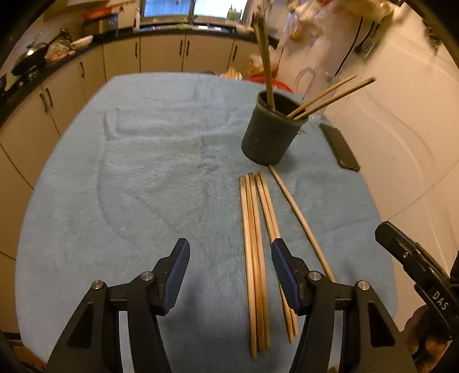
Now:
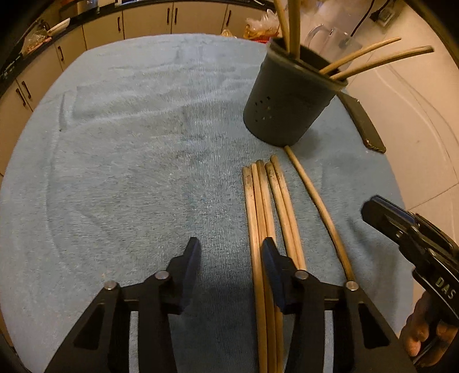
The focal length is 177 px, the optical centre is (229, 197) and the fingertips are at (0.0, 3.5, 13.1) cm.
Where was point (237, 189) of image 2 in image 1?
[235, 189]
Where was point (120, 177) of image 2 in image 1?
[161, 175]
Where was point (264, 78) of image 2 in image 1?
[253, 121]
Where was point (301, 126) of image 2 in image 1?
[279, 151]
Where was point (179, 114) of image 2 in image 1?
[199, 140]
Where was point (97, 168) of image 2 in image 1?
[142, 168]
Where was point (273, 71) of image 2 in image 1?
[259, 117]
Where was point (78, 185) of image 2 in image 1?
[128, 177]
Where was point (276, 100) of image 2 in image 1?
[261, 134]
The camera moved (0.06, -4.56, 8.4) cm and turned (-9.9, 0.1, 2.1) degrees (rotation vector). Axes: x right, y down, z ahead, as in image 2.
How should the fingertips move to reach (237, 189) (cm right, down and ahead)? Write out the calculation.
Match in image 1: (235, 189)
Lens distortion: small
With the camera's turn undone = (235, 189) rotated by (9.9, -0.1, -2.1) degrees = (234, 158)
Shift in y = 158 − 189 = -31 px
Pixels from centre = 158 − 197 = -39 px
Depth = (focal length × move down − pixels from centre × move ahead) / shift = (177 × (-4.56) − (-39) × 8.4) / (-31) = (-807.12 − (-327.6)) / (-31) = -479.52 / (-31) = 15.5 cm
Right of the camera = (x − centre x) × depth / focal length = (237 − 229) × 15.5 / 177 = 0.7 cm
Down from the camera = (y − centre y) × depth / focal length = (189 − 197) × 15.5 / 177 = -0.7 cm
Offset = (right, down, depth) − fingertips = (0.7, -0.7, 15.5) − (0.0, 3.5, 13.1) = (0.7, -4.2, 2.4) cm
Between the fingers? no
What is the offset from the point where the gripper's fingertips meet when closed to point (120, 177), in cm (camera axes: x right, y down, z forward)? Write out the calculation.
Match in image 1: (161, 175)
Lens distortion: too large to triangulate
Depth by eye ≈ 13.2 cm
Right of the camera ≈ -9.4 cm
Down from the camera ≈ -1.7 cm
Offset = (right, down, depth) − fingertips = (-9.4, -1.7, 13.2) − (0.0, 3.5, 13.1) = (-9.4, -5.2, 0.1) cm
Between the fingers? no
